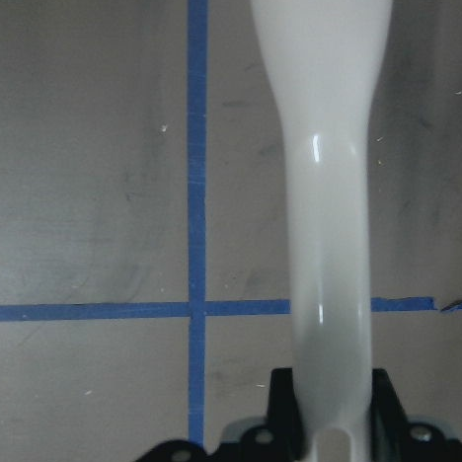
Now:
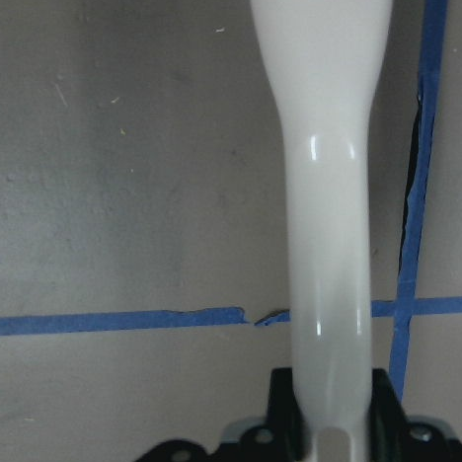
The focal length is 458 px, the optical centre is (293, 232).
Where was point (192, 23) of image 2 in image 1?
[441, 88]
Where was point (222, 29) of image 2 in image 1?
[459, 93]
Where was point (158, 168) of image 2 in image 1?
[397, 189]
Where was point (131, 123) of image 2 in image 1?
[386, 156]
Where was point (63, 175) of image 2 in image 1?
hidden
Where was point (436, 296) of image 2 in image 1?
out of view
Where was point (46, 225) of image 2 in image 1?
hidden
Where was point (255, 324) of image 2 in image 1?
[441, 311]
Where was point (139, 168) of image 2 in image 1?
[385, 188]
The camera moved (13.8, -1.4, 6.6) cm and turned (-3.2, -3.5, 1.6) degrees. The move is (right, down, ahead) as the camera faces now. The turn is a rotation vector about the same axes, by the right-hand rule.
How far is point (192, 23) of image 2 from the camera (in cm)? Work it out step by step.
In image 1: (441, 88)
Lens distortion: small
Corrected for the turn = (441, 88) rotated by (3.2, 3.5, -1.6) degrees = (471, 51)
Disparity in x = 471 - 192 = 279 px
Pixels from centre = 471 - 293 = 178 px
Depth = (focal length × move right - pixels from centre × move ahead) / disparity = (458 × 13.8 - 178 × 6.6) / 279 = (6320.4 - 1174.8) / 279 = 5145.6 / 279 = 18.4 cm
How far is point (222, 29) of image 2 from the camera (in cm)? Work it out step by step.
In image 1: (459, 93)
Lens distortion: small
Corrected for the turn = (459, 93) rotated by (3.2, 3.5, -1.6) degrees = (490, 55)
Disparity in x = 490 - 222 = 268 px
Pixels from centre = 490 - 293 = 197 px
Depth = (focal length × move right - pixels from centre × move ahead) / disparity = (458 × 13.8 - 197 × 6.6) / 268 = (6320.4 - 1300.2) / 268 = 5020.2 / 268 = 18.7 cm
